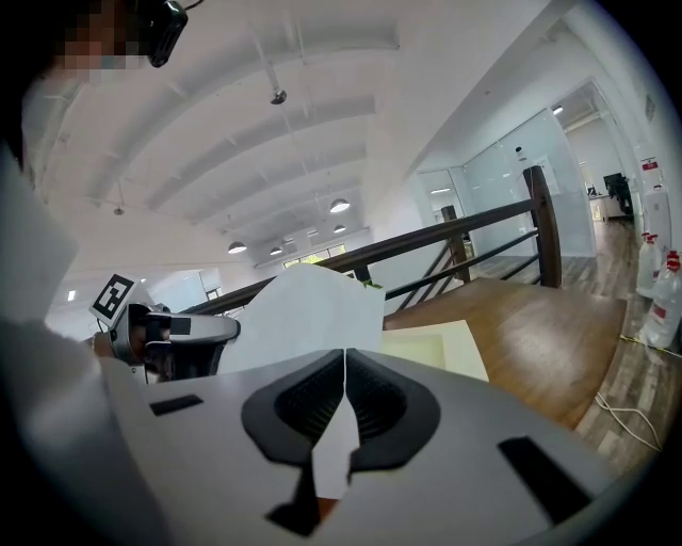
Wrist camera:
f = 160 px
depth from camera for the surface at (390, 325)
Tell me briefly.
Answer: I'd say 0.52 m.
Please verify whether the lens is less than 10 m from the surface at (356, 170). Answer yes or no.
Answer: Yes
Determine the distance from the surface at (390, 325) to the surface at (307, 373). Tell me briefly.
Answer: Straight line: 0.51 m.
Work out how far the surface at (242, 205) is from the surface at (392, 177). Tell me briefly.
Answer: Roughly 4.05 m.
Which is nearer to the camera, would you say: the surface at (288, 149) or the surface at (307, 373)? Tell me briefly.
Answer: The surface at (307, 373).
